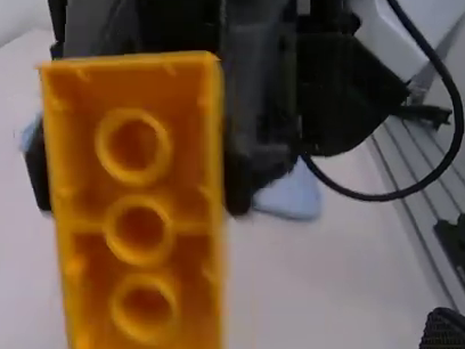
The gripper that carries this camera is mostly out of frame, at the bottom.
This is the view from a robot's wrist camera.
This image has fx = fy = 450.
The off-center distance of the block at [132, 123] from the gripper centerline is 0.013 m to the left.
